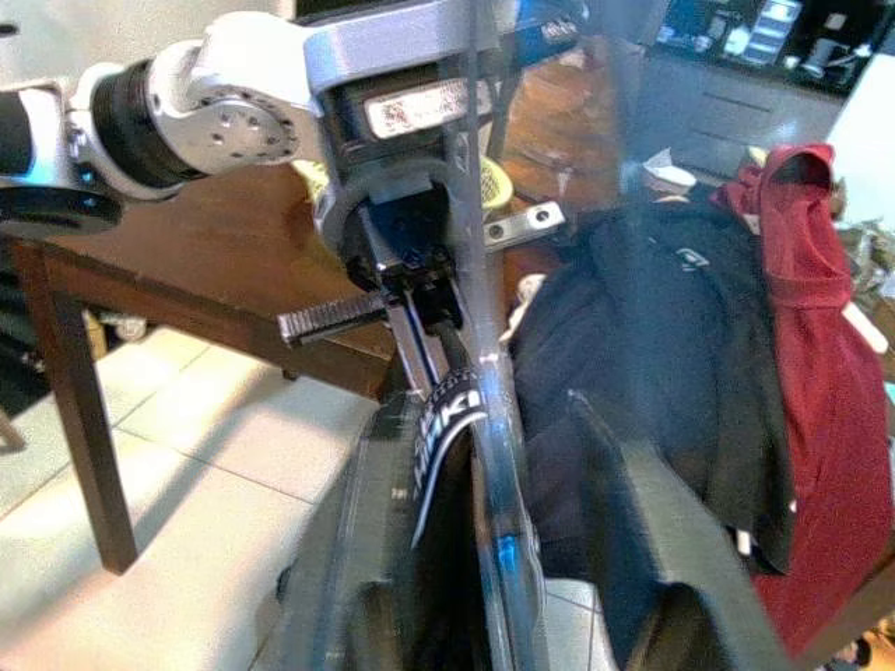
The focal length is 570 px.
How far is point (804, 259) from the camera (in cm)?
45.6
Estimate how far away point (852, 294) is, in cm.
43.5
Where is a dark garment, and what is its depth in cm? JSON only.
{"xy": [831, 376], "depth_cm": 42.9}
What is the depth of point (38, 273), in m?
0.628
